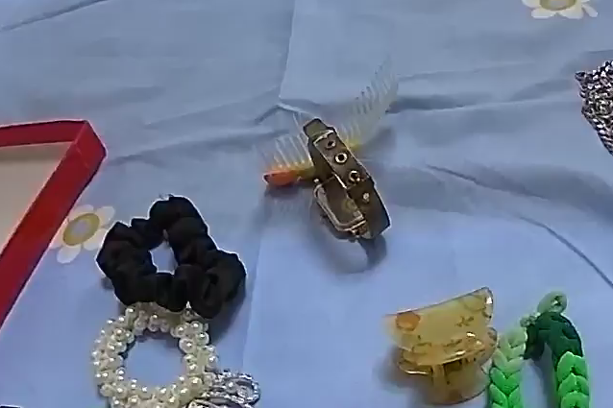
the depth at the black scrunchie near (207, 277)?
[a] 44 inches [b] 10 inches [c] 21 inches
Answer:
b
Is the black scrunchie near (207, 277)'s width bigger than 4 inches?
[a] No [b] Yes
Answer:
a
